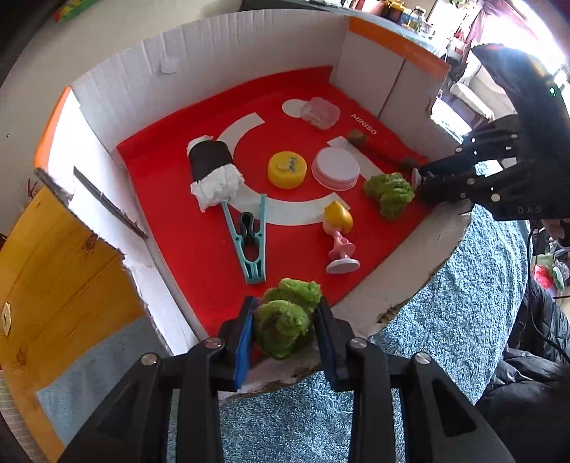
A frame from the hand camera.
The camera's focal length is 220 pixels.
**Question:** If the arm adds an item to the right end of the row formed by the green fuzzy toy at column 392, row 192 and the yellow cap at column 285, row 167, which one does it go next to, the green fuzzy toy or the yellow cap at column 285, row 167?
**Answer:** the green fuzzy toy

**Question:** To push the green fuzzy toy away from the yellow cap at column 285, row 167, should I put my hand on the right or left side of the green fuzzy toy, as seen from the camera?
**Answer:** left

